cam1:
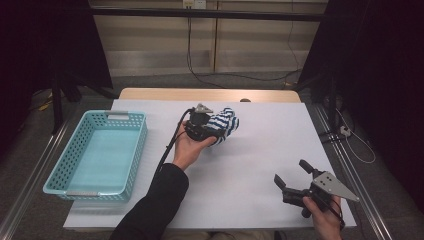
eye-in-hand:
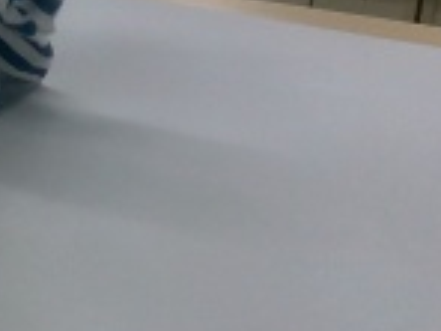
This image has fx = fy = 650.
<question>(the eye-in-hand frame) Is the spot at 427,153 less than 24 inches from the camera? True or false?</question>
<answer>true</answer>
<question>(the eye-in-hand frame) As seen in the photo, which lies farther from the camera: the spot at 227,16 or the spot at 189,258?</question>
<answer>The spot at 227,16.</answer>
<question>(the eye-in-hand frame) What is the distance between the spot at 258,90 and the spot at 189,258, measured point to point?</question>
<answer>5.8 inches or so.</answer>
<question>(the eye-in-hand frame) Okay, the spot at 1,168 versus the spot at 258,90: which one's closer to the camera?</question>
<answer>The spot at 1,168 is closer to the camera.</answer>
